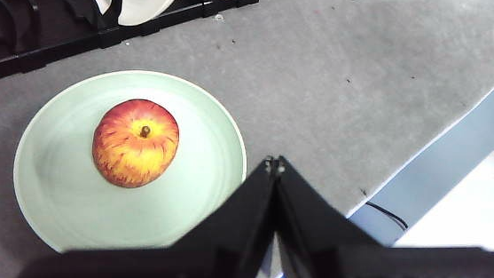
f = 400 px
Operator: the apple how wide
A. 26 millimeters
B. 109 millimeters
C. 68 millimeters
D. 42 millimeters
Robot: C
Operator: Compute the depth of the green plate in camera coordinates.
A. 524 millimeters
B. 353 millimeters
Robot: B
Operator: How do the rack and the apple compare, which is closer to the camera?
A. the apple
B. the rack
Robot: A
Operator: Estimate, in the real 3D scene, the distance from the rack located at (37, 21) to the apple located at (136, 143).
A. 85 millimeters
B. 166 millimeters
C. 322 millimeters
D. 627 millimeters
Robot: B
